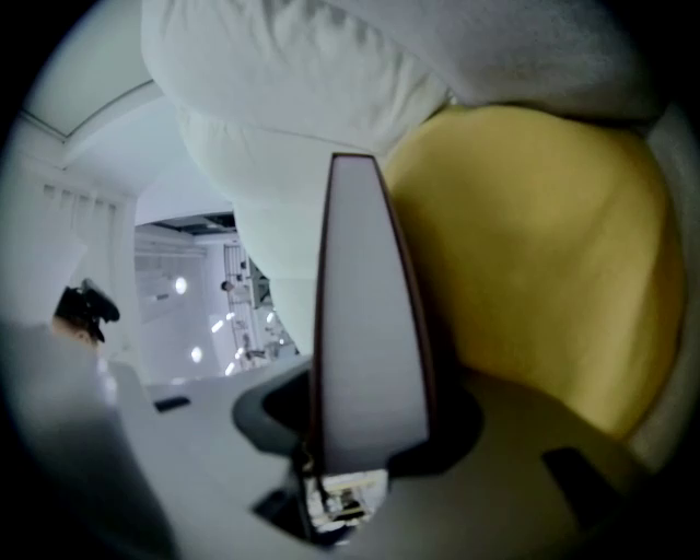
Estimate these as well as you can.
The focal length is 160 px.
* **farther from lens, the spot at pixel (326, 150) or the spot at pixel (210, 198):** spot at pixel (210, 198)
* **shallower of the spot at pixel (218, 217) and the spot at pixel (203, 301):** spot at pixel (218, 217)
* **closer: the spot at pixel (213, 296) or the spot at pixel (339, 130):** spot at pixel (339, 130)
* **the spot at pixel (236, 359) z-depth (feet):** 21.2
